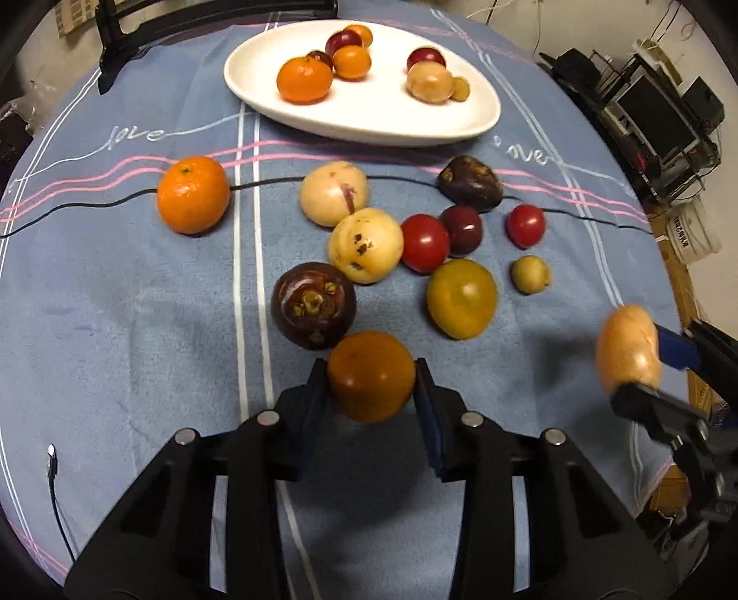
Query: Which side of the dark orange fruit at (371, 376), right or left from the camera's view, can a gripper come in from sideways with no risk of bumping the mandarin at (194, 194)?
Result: right
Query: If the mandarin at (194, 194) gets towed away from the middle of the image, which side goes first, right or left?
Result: left
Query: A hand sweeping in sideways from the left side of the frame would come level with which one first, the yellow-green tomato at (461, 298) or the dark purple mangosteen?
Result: the dark purple mangosteen
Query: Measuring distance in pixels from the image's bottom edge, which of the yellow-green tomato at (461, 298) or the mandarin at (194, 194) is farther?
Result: the mandarin
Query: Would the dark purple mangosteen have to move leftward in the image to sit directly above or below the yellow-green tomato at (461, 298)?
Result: no
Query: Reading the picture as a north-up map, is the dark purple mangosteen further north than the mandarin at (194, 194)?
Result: no
